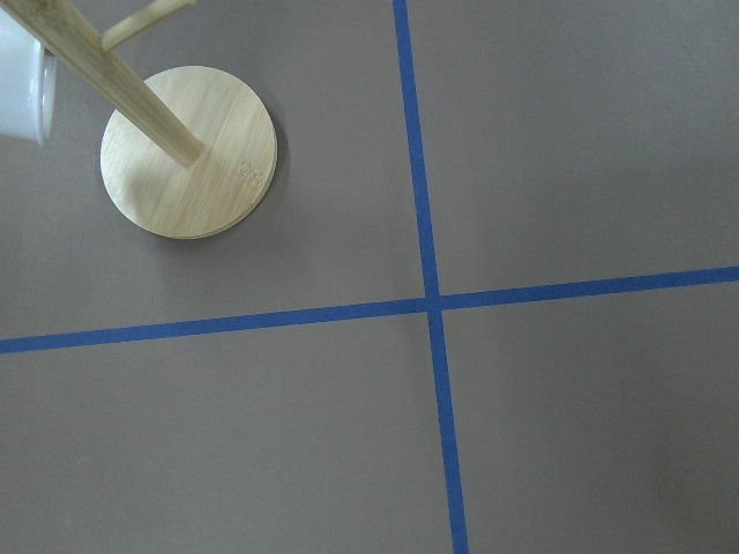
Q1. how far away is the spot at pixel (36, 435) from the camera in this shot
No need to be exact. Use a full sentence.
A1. The spot at pixel (36, 435) is at a depth of 374 millimetres.

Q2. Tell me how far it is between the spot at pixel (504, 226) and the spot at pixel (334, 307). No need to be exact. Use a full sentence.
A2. The vector from the spot at pixel (504, 226) to the spot at pixel (334, 307) has a length of 131 millimetres.

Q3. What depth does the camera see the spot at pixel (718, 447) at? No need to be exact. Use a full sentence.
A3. The distance from the camera to the spot at pixel (718, 447) comes out to 349 millimetres.

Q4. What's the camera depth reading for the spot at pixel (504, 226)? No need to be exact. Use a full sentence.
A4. The z-distance from the camera to the spot at pixel (504, 226) is 375 millimetres.

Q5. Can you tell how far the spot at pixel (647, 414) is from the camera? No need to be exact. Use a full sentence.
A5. The photo places the spot at pixel (647, 414) at a depth of 354 millimetres.

